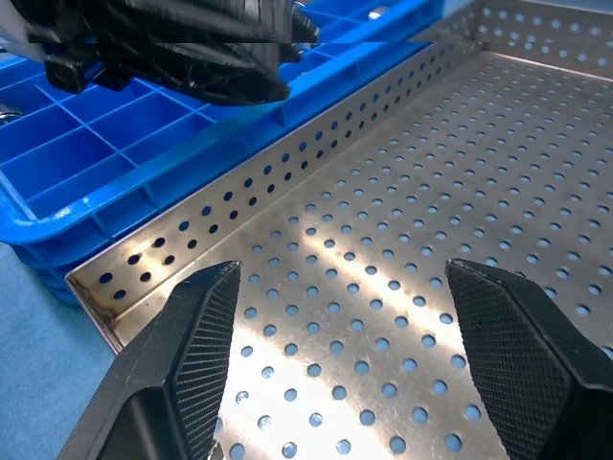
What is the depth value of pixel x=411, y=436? Roughly 153 mm.
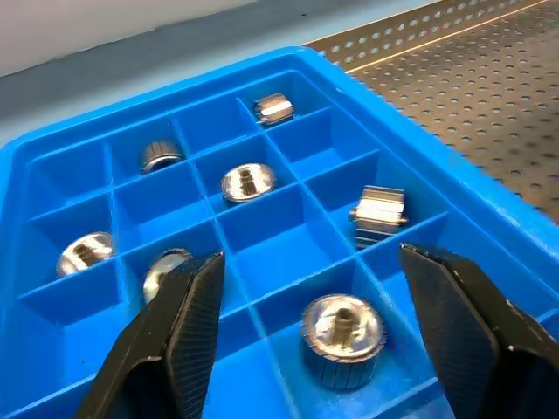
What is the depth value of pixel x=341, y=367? Roughly 137 mm.
